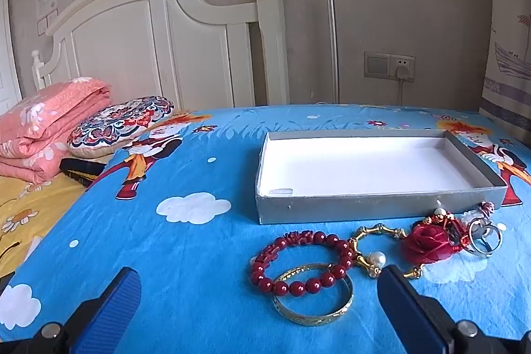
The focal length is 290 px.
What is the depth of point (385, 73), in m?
0.831
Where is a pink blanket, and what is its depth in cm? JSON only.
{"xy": [22, 144], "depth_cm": 78.3}
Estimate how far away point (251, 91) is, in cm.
97.2
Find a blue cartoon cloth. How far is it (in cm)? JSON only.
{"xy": [171, 207], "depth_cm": 32.3}
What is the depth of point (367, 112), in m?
0.559
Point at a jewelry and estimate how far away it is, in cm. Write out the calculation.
Pixel: (292, 239)
Opposite edges: (252, 263), (352, 263)
Size in the image = 352 − 252 = 100 px
Real size ≈ 8.1 cm
Depth = focal length × real size ÷ size in the image = 290 × 8.1 ÷ 100 = 23.5 cm
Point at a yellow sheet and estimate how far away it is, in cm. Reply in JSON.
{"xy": [25, 211], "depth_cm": 65.8}
